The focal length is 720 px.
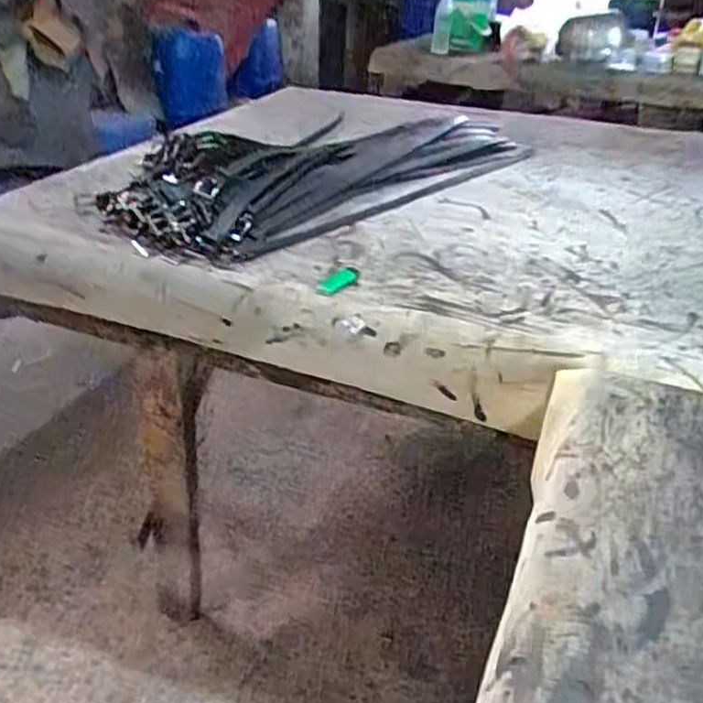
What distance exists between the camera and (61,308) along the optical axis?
3.331ft

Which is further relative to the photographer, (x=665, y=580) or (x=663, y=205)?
(x=663, y=205)

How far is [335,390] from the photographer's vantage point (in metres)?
0.946

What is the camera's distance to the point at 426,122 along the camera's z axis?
1557 mm

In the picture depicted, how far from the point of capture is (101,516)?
5.688ft

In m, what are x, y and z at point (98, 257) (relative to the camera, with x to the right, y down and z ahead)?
(-0.348, -0.129, 0.988)

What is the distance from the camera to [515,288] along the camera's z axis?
97.3 centimetres

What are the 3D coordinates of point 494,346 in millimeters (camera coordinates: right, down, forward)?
(166, -6, 830)

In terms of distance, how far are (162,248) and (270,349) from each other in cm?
22.0

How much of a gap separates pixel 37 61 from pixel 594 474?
2436mm

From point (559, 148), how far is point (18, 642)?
4.729 feet

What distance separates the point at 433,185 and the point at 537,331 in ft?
1.928

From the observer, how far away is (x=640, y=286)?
3.168 ft

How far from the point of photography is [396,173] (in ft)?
3.945

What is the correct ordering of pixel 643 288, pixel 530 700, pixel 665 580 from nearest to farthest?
pixel 530 700 < pixel 665 580 < pixel 643 288

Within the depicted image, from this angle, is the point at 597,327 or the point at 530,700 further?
the point at 597,327

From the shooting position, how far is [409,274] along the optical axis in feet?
3.224

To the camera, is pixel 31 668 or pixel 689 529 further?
pixel 31 668

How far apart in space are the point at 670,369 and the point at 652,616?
35.3 centimetres

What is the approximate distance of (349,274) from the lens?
37.90 inches

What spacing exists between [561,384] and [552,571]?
299 mm

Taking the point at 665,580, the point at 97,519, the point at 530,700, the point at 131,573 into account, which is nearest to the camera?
the point at 530,700

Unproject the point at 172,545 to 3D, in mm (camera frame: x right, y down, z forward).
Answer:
(-334, 361, 1339)
